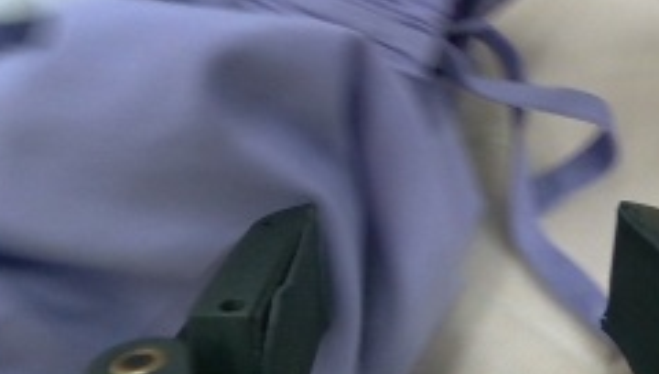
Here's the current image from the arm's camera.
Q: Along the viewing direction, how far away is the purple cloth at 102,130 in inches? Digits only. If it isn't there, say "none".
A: 3.8
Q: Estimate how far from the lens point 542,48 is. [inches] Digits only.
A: 8.0
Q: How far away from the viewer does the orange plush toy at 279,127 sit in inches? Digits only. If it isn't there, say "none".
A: none
